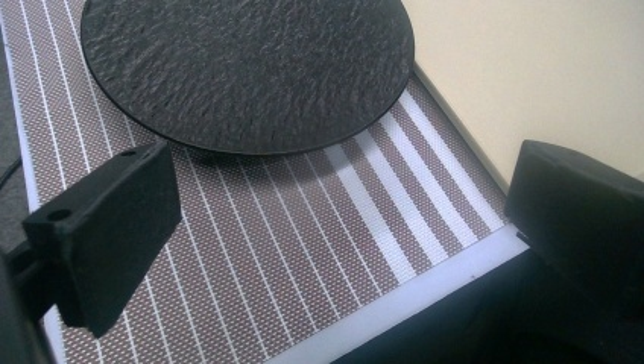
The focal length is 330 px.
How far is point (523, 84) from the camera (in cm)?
24.6
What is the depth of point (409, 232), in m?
0.189
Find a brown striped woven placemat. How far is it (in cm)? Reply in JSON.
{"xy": [303, 249], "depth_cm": 17.5}
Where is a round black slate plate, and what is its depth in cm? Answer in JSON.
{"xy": [242, 69], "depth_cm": 20.6}
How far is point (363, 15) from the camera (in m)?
0.235
